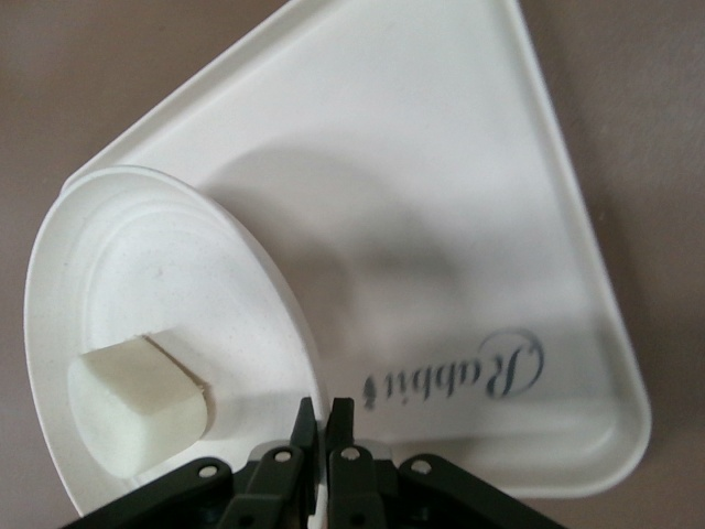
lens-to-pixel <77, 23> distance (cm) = 27.5
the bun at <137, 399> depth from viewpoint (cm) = 17.4
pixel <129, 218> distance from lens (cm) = 19.3
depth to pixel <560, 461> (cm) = 16.9
